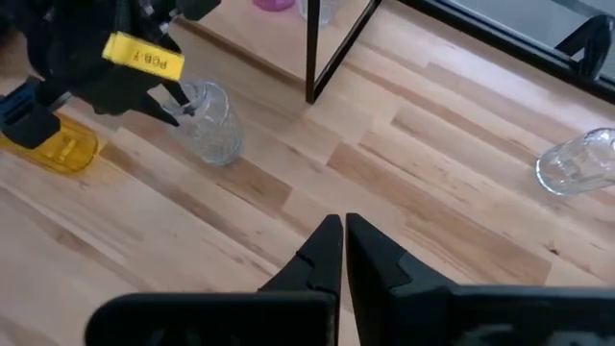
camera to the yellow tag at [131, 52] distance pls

19.2cm

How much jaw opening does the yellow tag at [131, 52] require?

1.9cm

